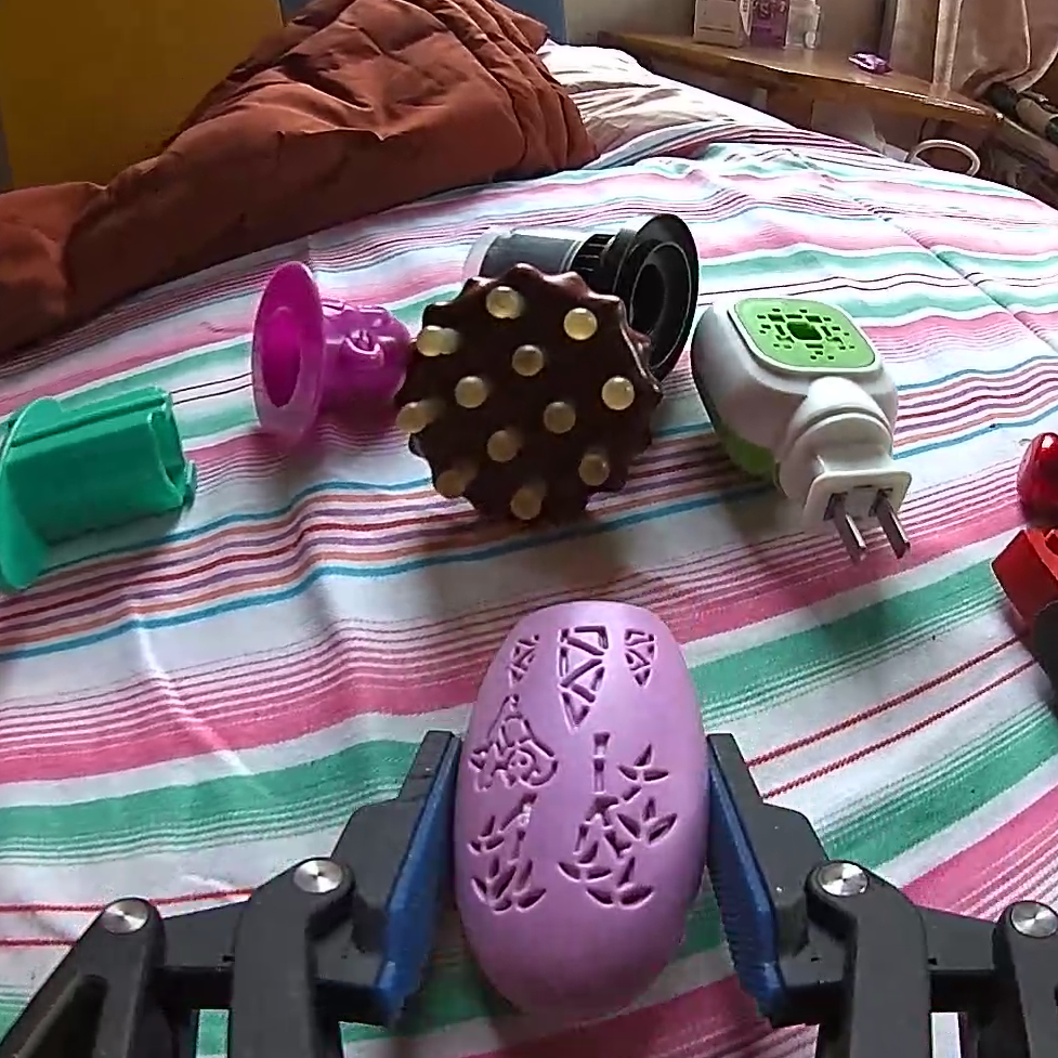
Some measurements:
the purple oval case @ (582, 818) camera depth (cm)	9.1
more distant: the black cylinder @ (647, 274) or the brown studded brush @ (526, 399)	black cylinder
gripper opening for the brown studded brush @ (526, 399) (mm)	60
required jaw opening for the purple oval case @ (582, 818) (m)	0.040
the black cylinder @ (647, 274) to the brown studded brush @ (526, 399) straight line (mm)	77
